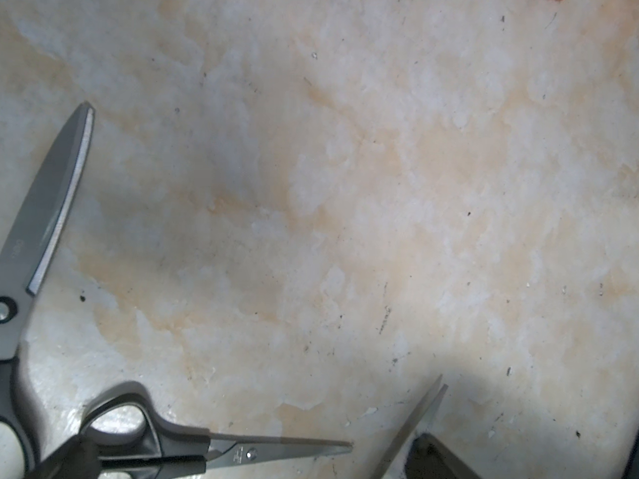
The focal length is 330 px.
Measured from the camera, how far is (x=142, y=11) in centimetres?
13.4

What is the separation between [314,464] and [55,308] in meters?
0.158

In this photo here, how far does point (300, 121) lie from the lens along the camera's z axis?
174mm

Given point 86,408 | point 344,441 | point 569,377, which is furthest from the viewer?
point 569,377

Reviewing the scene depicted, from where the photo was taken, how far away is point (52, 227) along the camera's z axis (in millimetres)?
117

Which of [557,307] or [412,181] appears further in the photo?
[557,307]

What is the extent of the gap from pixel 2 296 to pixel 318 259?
14.1 cm

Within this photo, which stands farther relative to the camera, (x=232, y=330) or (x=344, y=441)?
(x=344, y=441)

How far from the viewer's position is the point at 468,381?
0.821ft

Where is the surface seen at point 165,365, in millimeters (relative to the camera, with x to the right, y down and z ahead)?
(-72, 55, 143)

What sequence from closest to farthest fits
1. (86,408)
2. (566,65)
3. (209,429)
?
(86,408)
(209,429)
(566,65)

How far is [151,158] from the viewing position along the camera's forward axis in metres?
0.137

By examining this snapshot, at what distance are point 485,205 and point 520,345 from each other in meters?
0.109

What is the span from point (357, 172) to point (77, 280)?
14.8 cm

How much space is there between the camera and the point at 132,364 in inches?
5.34

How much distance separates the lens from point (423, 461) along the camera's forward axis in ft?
0.298

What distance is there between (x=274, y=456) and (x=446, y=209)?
174mm

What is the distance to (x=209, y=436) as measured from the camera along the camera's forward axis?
0.156 m

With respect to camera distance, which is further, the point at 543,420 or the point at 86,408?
the point at 543,420

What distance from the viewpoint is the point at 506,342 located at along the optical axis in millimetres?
269

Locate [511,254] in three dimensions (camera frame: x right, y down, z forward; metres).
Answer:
(0.134, 0.011, 0.265)

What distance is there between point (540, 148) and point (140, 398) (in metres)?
0.302

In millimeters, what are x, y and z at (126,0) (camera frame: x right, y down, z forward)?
(-80, -93, 131)
